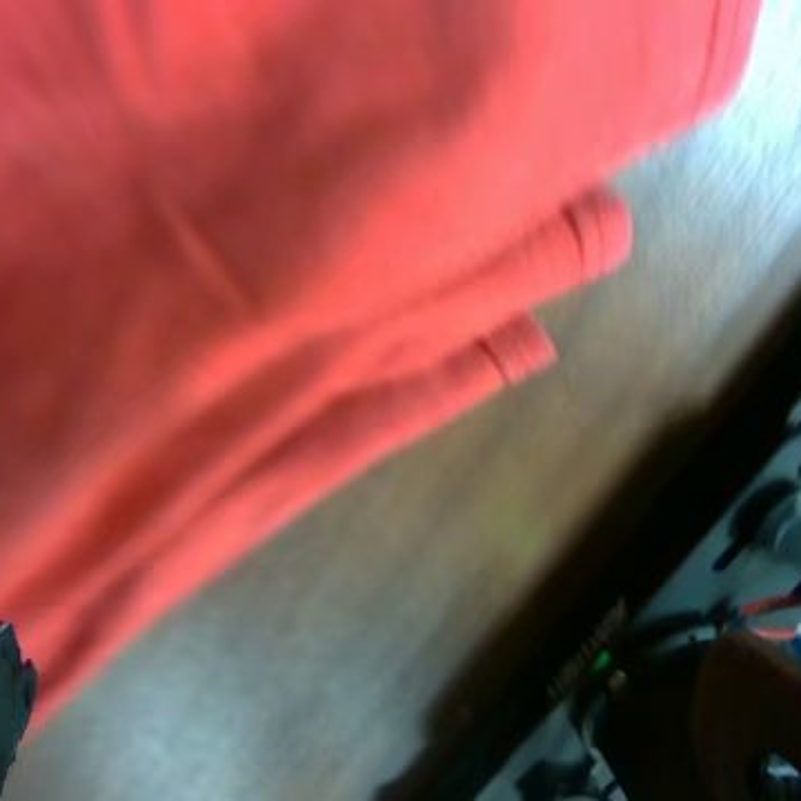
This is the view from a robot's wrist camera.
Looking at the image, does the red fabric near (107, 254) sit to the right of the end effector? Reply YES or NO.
NO
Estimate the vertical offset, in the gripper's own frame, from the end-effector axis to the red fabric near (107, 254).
32 mm up
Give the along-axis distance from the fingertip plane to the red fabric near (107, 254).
96 mm
